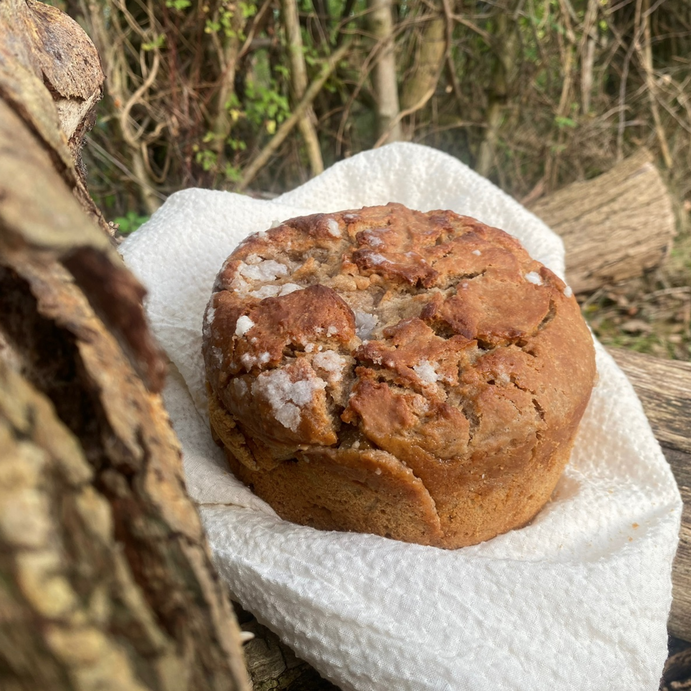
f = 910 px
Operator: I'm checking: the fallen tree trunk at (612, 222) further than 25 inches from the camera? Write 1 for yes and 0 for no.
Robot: 1
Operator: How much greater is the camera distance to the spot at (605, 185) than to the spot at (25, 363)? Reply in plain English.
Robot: by 19.5 inches
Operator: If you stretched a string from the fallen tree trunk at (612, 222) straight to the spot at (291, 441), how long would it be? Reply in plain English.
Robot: Around 19.9 inches, point to point.
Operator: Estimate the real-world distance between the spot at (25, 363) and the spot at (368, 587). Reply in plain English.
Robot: About 10.7 inches.
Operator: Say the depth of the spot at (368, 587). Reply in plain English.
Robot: Somewhere near 24.3 inches.
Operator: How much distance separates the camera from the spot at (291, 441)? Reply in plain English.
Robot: 25.0 inches or so.
